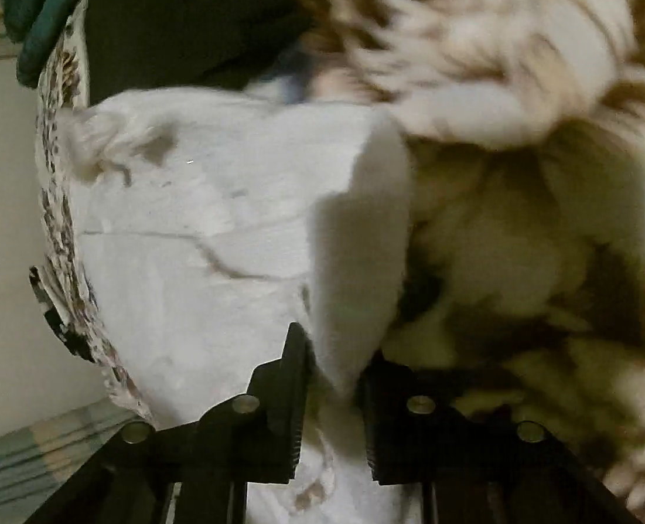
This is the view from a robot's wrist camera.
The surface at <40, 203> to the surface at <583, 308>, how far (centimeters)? Estimated: 135.0 cm.
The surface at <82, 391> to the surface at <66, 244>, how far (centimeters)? Estimated: 110.2 cm.
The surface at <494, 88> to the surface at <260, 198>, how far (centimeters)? Estimated: 11.1 cm.
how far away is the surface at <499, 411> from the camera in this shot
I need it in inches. It's roughly 4.5 in from the lens.
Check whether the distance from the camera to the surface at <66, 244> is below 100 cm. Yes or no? Yes
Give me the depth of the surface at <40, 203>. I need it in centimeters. I'd estimate 92.6 cm.
